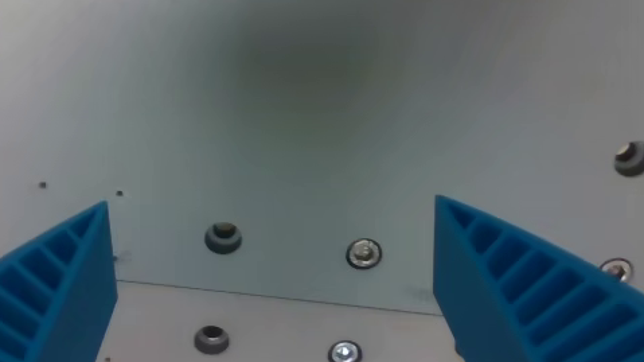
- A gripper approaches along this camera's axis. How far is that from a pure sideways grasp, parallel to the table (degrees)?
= 65
